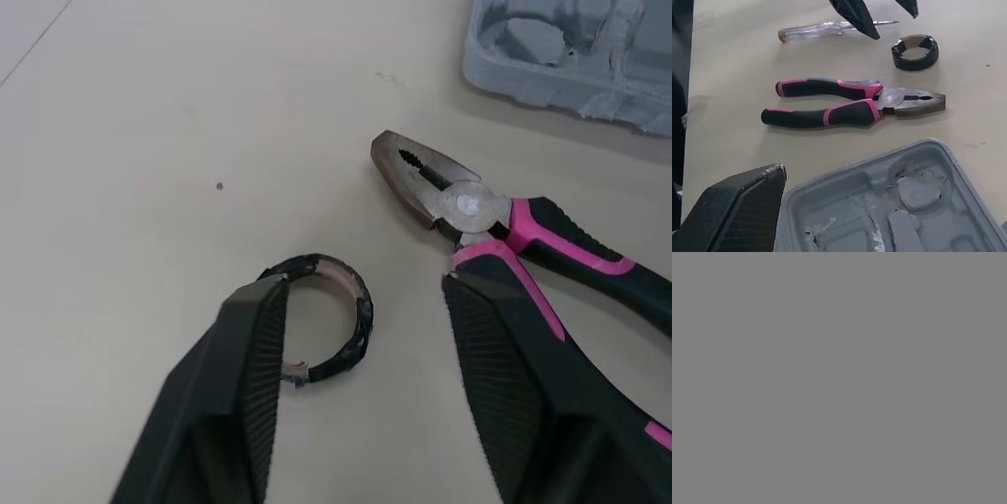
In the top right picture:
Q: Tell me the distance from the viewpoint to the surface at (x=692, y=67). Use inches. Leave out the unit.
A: 17.2
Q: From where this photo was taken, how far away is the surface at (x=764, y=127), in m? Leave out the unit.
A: 0.342
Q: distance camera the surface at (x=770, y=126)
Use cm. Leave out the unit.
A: 34.0
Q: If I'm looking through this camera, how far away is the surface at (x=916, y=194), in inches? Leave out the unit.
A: 9.6
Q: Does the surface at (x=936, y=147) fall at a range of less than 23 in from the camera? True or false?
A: true
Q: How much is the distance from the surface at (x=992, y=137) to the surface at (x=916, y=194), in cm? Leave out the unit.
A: 8.3
